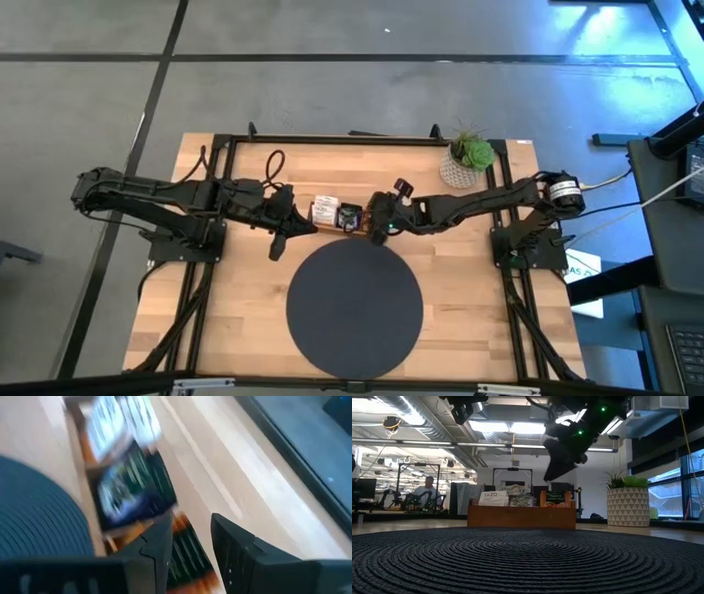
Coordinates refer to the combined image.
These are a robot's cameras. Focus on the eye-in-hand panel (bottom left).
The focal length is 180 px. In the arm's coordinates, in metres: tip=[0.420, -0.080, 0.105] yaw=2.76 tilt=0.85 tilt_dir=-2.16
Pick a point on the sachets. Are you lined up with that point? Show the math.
Sachets: at (132, 486)
Spot straight below the gripper: (178, 539)
Offset right in the picture ≈ -0.041 m
Offset up in the picture ≈ 0.051 m
Picture right, in the arm's axes = (cos(yaw), sin(yaw)) = (cos(2.76), sin(2.76)) = (-0.928, 0.372)
Picture up, in the arm's axes = (-sin(yaw), cos(yaw)) = (-0.372, -0.928)
Move = offset right × picture right + offset up × picture up = -0.041 × (-0.928, 0.372) + 0.051 × (-0.372, -0.928) = (0.019, -0.063) m
New position = tip + move = (0.420, -0.080) + (0.019, -0.063) = (0.439, -0.143) m
Distance to move = √(0.019² + (-0.063)²) = 0.066 m
Lined up (within 0.02 m)? 0.066 ≥ 0.02, so no
